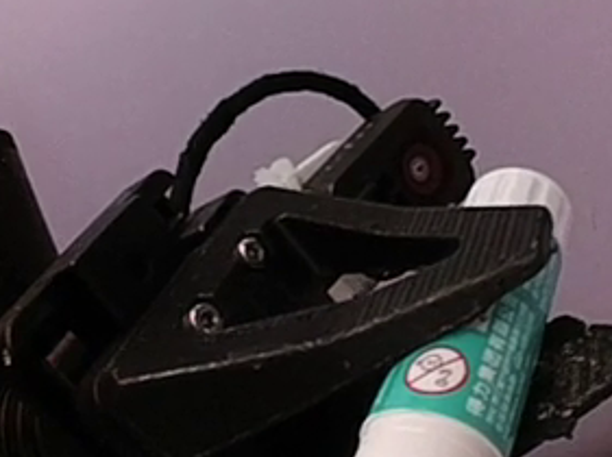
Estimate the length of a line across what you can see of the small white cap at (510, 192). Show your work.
Physical size: about 2.0 cm
Opposite edges: (479, 178), (569, 218)
Apparent size = sqrt((569 - 479)^2 + (218 - 178)^2) = 98 px
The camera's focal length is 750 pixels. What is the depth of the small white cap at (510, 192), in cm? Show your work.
Distance from the camera = focal length * physical size / apparent size = 750 * 2.0 / 98 = 15.3 cm
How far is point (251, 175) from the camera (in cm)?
60.3
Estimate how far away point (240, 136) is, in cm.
59.3
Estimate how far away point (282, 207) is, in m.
0.157
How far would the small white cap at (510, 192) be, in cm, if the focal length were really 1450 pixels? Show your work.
Distance from the camera = focal length * physical size / apparent size = 1450 * 2.0 / 98 = 29.6 cm
